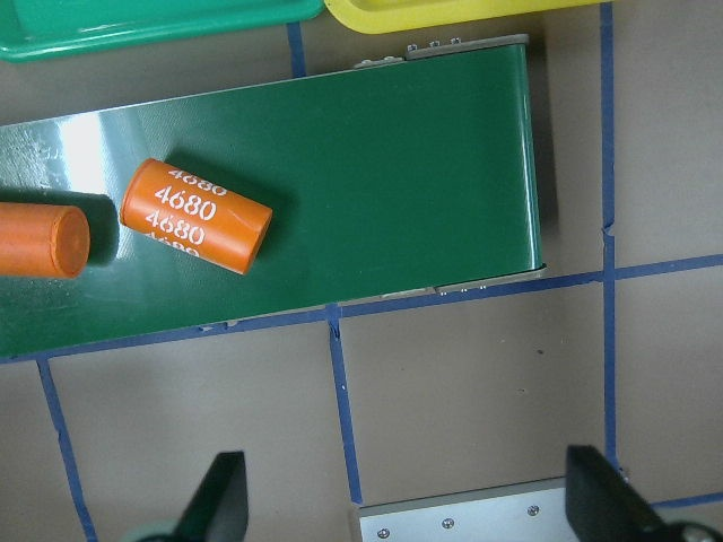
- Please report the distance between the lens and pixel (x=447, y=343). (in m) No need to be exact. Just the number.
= 0.45
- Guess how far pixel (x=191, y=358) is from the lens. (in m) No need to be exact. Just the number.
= 0.44
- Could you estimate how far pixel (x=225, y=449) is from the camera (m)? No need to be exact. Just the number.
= 0.46
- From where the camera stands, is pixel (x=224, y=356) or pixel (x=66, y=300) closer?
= pixel (x=66, y=300)
